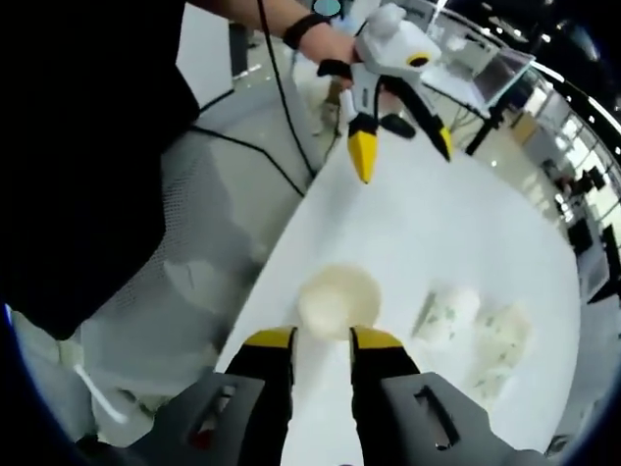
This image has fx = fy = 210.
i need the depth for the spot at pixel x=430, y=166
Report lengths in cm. About 40.2 centimetres.
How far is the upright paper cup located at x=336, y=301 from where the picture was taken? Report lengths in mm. About 171 millimetres.
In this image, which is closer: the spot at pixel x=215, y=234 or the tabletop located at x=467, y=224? The spot at pixel x=215, y=234.
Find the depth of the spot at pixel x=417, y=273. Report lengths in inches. About 11.1 inches.
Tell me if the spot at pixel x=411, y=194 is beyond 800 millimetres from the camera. No.
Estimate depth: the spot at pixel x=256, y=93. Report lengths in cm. About 22.6 centimetres.
